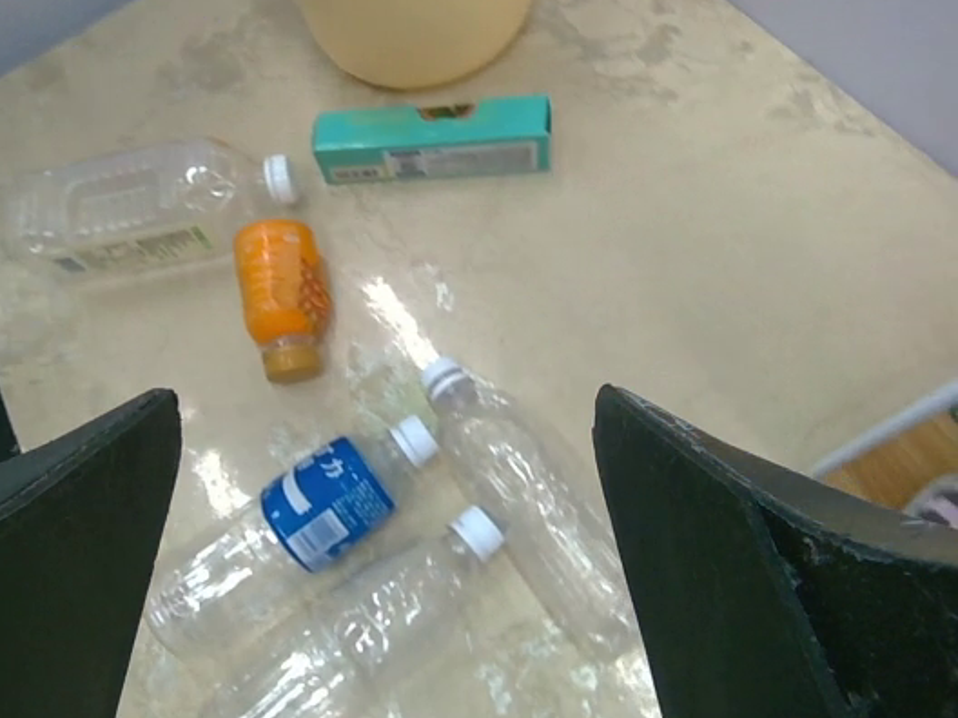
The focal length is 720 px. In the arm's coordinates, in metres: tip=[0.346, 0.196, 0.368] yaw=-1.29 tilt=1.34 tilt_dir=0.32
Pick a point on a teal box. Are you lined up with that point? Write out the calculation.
Teal box: at (499, 135)
Where the gripper would land, going straight down: (478, 586)
Error right in the picture ≈ 0.037 m
Error up in the picture ≈ 0.316 m
Picture right, in the arm's axes = (cos(yaw), sin(yaw)) = (cos(-1.29), sin(-1.29)) = (0.277, -0.961)
Picture up, in the arm's axes = (-sin(yaw), cos(yaw)) = (0.961, 0.277)
Move = error right × picture right + error up × picture up = 0.037 × (0.277, -0.961) + 0.316 × (0.961, 0.277) = (0.314, 0.052) m
Target = tip + move = (0.346, 0.196) + (0.314, 0.052) = (0.660, 0.248) m
Distance to move = √(0.314² + 0.052²) = 0.318 m
Lined up (within 0.02 m)? 0.318 ≥ 0.02, so no
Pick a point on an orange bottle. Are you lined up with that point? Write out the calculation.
Orange bottle: at (278, 260)
Where the gripper would land, going straight down: (478, 586)
Error right in the picture ≈ -0.130 m
Error up in the picture ≈ 0.221 m
Picture right, in the arm's axes = (cos(yaw), sin(yaw)) = (cos(-1.29), sin(-1.29)) = (0.277, -0.961)
Picture up, in the arm's axes = (-sin(yaw), cos(yaw)) = (0.961, 0.277)
Move = error right × picture right + error up × picture up = -0.130 × (0.277, -0.961) + 0.221 × (0.961, 0.277) = (0.176, 0.186) m
Target = tip + move = (0.346, 0.196) + (0.176, 0.186) = (0.522, 0.382) m
Distance to move = √(0.176² + 0.186²) = 0.256 m
Lined up (within 0.02 m)? 0.256 ≥ 0.02, so no
